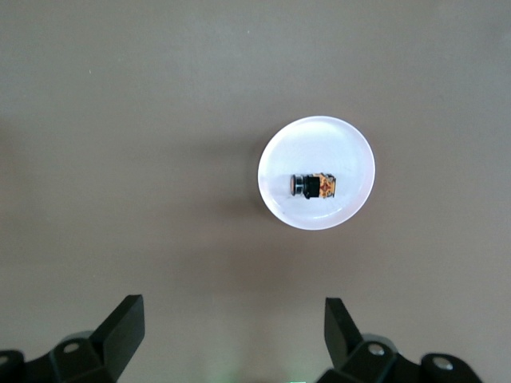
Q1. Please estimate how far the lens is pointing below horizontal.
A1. about 73 degrees

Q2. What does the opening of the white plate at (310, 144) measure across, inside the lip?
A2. about 175 mm

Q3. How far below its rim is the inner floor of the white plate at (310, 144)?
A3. about 12 mm

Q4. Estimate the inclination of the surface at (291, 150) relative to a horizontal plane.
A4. about 5 degrees

